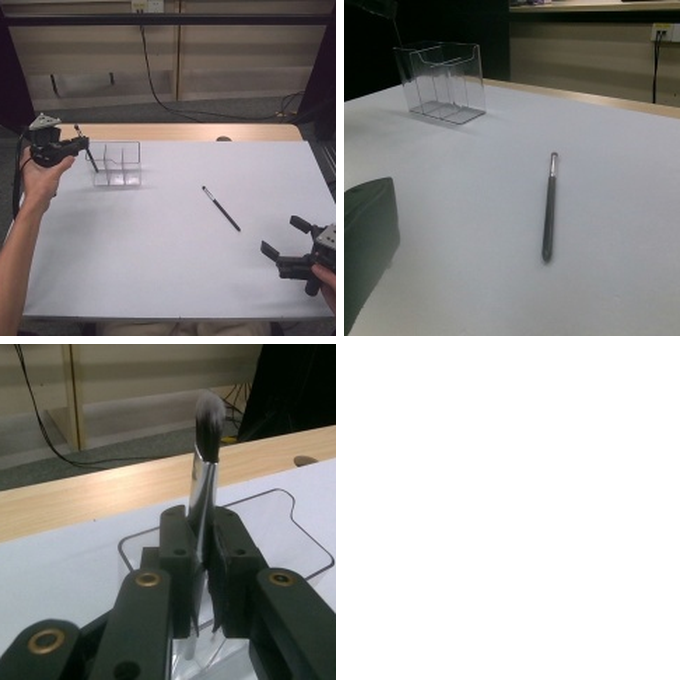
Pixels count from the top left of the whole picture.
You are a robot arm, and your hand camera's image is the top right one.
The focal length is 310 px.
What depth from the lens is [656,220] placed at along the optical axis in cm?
23.9

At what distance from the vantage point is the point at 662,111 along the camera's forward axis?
0.48 meters

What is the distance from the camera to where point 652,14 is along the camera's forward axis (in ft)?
3.26

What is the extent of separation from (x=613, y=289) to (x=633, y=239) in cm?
4.8

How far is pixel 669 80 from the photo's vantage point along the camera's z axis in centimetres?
138.9

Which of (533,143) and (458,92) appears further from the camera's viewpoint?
(458,92)

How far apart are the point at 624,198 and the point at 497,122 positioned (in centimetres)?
22.7

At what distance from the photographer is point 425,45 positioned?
482 mm

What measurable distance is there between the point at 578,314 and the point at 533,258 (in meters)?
0.05

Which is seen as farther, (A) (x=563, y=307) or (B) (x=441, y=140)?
(B) (x=441, y=140)

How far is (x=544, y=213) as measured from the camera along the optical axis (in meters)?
0.26

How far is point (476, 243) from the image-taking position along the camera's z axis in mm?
234

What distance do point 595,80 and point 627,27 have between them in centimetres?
29.6

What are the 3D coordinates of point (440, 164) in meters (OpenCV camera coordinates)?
(-0.081, -0.004, 0.344)

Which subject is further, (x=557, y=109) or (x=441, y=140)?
(x=557, y=109)

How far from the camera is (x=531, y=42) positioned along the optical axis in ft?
5.58

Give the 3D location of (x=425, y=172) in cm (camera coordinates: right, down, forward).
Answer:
(-9.3, 0.5, 33.0)
